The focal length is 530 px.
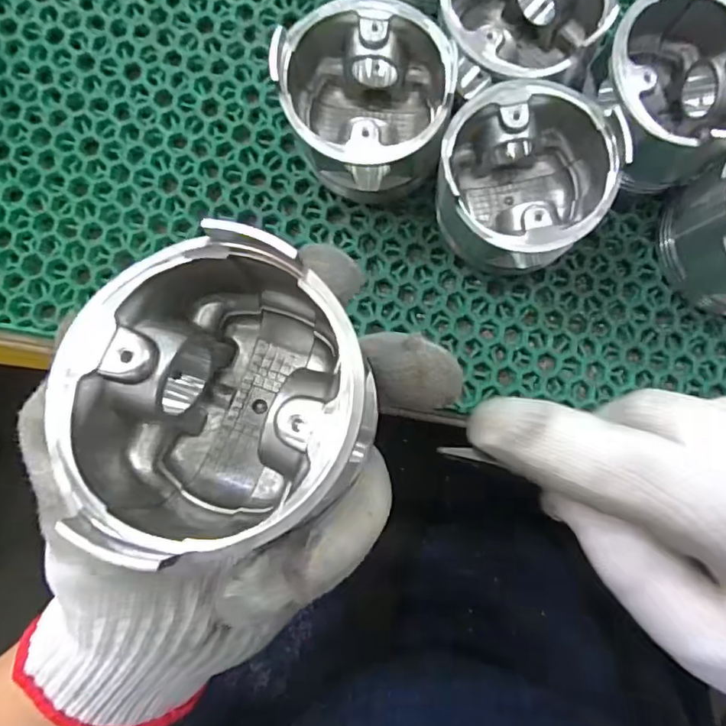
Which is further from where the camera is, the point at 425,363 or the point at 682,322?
the point at 682,322

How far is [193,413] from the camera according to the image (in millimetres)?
154

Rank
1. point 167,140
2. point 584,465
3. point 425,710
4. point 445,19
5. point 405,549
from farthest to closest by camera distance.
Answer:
point 405,549 → point 167,140 → point 425,710 → point 445,19 → point 584,465

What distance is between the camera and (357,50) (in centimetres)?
22.0

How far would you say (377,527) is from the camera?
0.511ft

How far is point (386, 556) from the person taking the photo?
0.349 meters

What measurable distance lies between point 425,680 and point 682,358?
20.0 centimetres

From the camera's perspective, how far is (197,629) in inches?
6.63

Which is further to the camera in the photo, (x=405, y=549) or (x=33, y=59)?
(x=405, y=549)

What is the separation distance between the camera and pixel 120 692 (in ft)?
0.570

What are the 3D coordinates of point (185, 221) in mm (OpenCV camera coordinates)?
(-84, -69, 264)

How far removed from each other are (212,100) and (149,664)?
0.240 metres

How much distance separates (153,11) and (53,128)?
0.251 feet

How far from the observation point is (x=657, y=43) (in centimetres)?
22.7

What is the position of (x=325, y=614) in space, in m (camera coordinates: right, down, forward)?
(-0.020, 0.150, 0.326)

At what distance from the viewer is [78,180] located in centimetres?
26.8

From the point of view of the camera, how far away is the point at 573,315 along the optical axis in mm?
247

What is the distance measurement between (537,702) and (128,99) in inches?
13.68

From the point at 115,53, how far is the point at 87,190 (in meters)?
0.071

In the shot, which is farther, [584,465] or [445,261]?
[445,261]

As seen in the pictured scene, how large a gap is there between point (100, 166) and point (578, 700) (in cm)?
34.3

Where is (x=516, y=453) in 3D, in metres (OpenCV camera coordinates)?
(0.041, 0.023, 0.135)

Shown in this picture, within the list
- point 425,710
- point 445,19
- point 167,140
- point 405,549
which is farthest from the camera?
point 405,549
